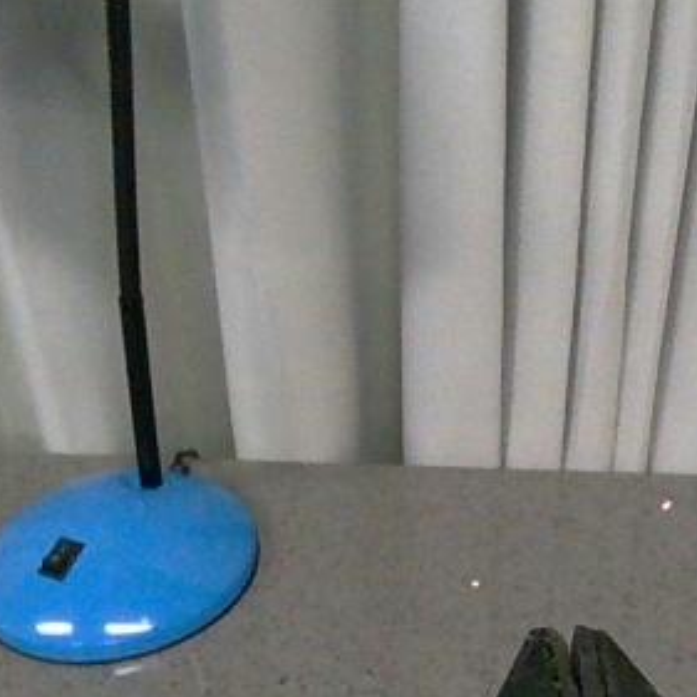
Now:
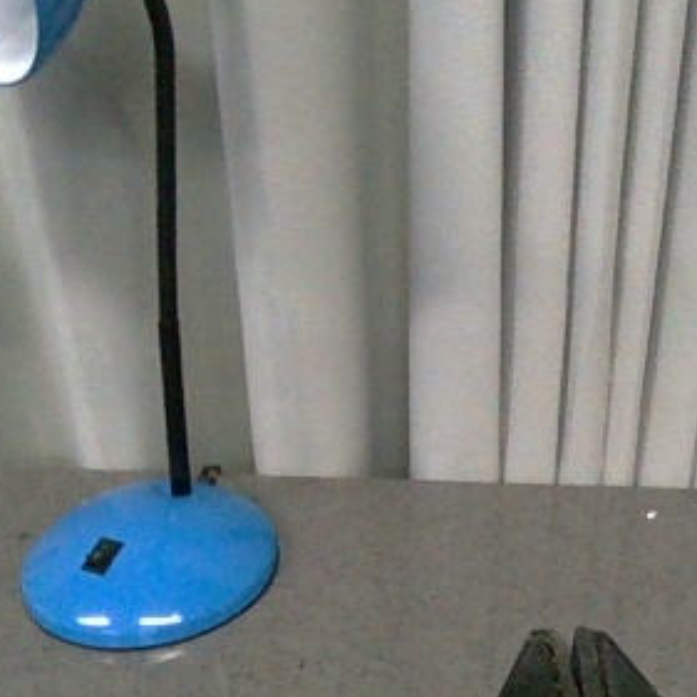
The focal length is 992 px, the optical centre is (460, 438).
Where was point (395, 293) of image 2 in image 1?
[386, 262]
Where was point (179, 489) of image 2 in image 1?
[148, 480]
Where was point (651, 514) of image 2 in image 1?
[666, 505]
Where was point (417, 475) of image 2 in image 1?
[411, 460]
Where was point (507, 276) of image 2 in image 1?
[510, 244]
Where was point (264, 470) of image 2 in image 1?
[244, 454]
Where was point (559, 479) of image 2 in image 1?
[566, 466]
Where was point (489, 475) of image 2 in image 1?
[490, 460]
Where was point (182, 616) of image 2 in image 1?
[151, 623]
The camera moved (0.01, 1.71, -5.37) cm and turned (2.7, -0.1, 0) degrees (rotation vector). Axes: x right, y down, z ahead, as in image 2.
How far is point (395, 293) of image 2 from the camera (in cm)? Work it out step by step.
Same point in image 1: (386, 262)
Lens distortion: small
With the camera's turn undone = (386, 262) rotated by (-2.7, 0.1, 0) degrees = (388, 310)
Parallax in y = 310 - 293 = 17 px
Pixels from centre = 310 - 438 = -128 px
Depth = (focal length * move down - pixels from centre * move ahead) / parallax = (992 * 1.71 - (-128) * (-5.37)) / 17 = (1696.32 - 687.36) / 17 = 1008.96 / 17 = 59.4 cm
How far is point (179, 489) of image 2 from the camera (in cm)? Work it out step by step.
Same point in image 1: (148, 480)
Lens distortion: small
With the camera's turn undone = (148, 480) rotated by (-2.7, 0.1, 0) degrees = (149, 527)
Parallax in y = 527 - 489 = 38 px
Pixels from centre = 527 - 438 = 89 px
Depth = (focal length * move down - pixels from centre * move ahead) / parallax = (992 * 1.71 - 89 * (-5.37)) / 38 = (1696.32 - (-477.93)) / 38 = 2174.25 / 38 = 57.2 cm
